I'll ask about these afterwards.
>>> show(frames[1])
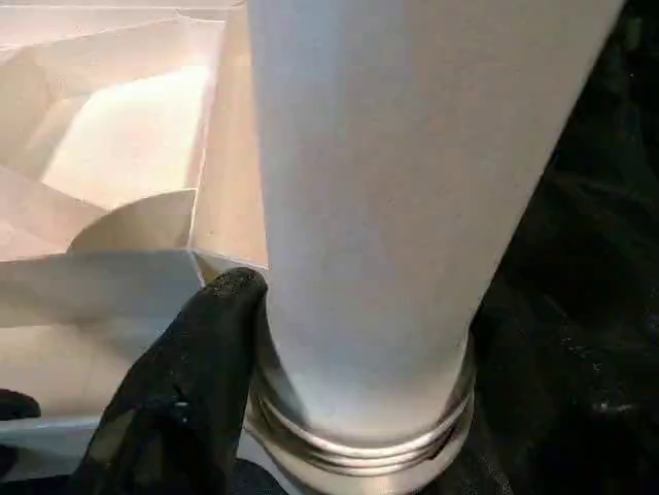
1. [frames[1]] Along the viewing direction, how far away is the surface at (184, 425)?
roughly 6.1 cm
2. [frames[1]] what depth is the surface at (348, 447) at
roughly 8.0 cm
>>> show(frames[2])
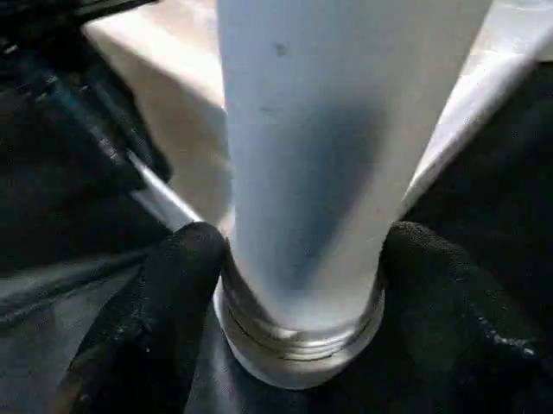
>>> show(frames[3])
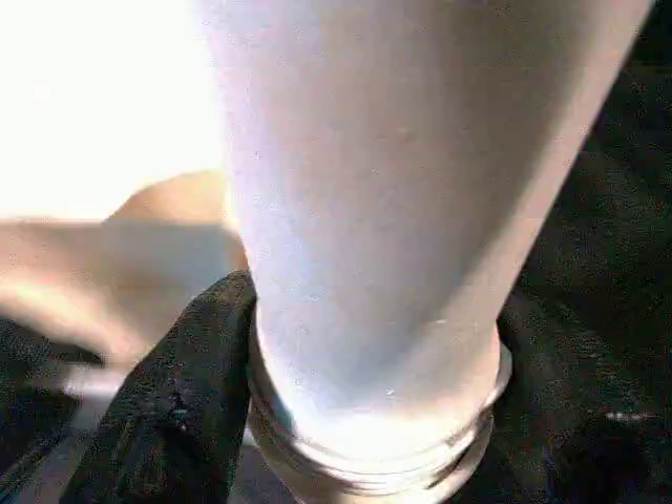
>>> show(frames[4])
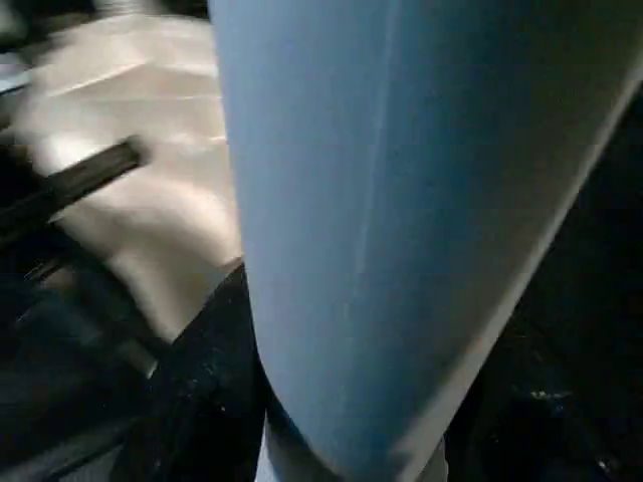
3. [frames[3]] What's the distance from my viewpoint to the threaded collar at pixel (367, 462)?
roughly 7.9 cm
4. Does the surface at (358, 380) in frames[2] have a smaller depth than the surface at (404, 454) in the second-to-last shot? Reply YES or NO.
NO
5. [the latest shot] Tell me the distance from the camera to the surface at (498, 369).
roughly 6.7 cm
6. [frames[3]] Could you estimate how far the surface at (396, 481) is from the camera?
roughly 8.0 cm
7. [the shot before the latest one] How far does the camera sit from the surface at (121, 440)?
roughly 5.8 cm
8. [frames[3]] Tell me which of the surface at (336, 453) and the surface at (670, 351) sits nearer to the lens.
the surface at (336, 453)
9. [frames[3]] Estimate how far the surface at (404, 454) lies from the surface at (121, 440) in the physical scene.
roughly 5.0 cm
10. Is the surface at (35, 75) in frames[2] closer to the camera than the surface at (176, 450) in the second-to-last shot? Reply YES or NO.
NO
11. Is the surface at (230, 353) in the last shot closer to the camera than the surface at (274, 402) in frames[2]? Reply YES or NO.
YES
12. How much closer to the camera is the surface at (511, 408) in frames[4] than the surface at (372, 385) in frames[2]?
8.0 cm
